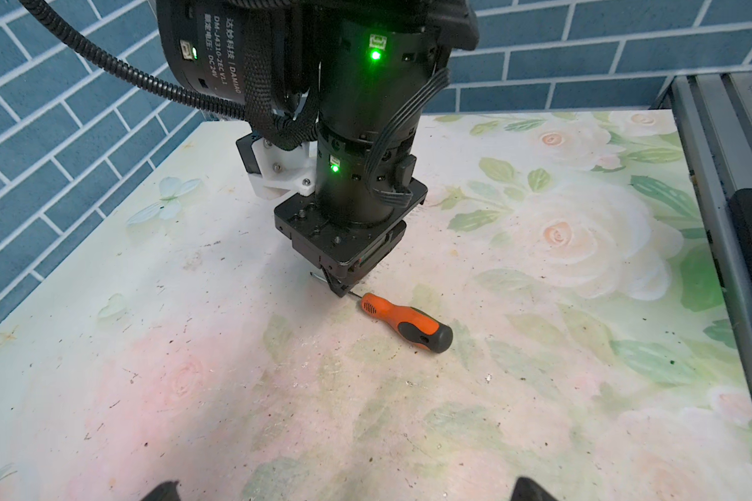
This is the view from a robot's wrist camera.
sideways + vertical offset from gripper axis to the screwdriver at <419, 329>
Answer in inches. 2.4 in to the right / 2.0 in down
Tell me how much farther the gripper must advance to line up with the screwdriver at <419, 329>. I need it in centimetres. 15.9 cm
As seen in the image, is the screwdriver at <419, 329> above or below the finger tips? above
